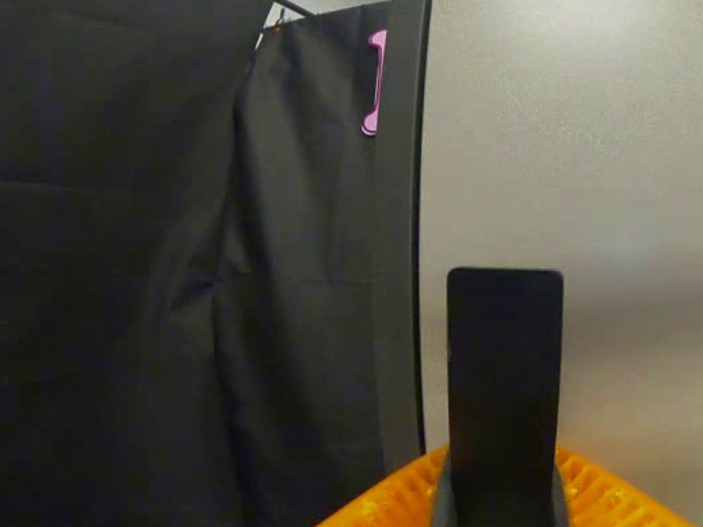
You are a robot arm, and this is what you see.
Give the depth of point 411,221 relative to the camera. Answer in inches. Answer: 5.7 inches
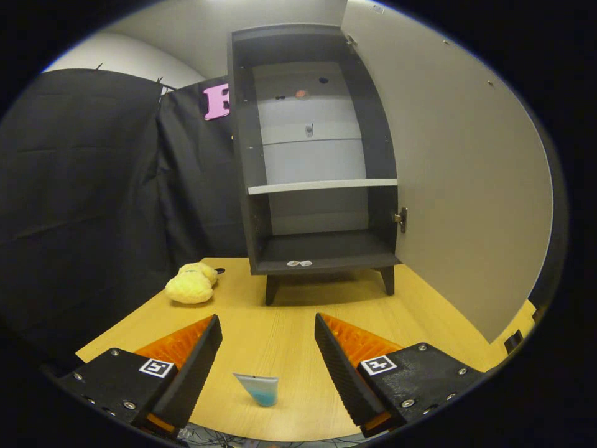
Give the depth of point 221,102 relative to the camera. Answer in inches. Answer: 37.6 inches
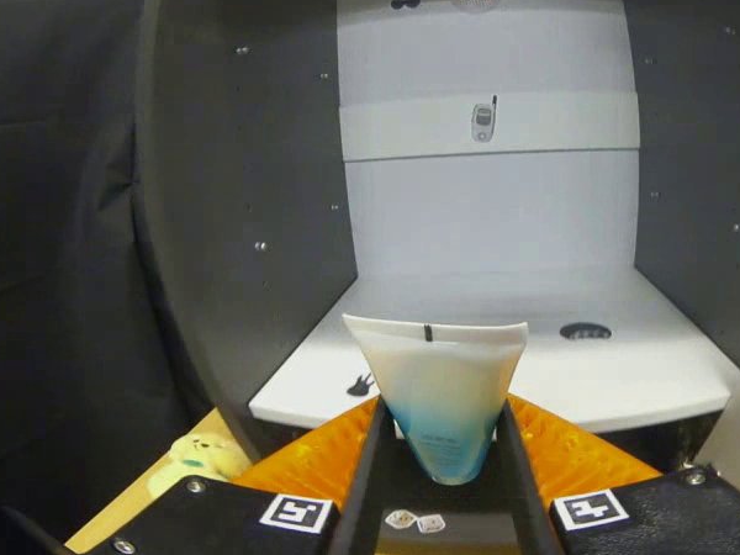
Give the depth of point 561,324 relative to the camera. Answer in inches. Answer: 12.5 inches
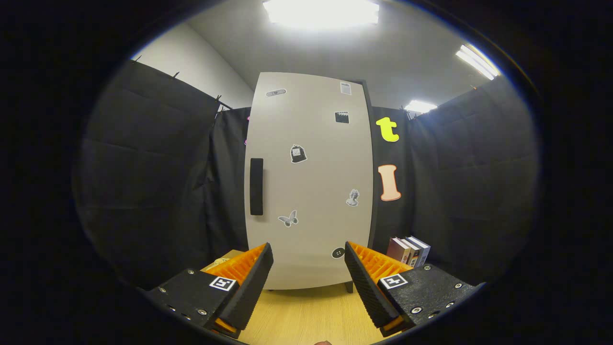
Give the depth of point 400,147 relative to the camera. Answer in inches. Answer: 48.5 inches
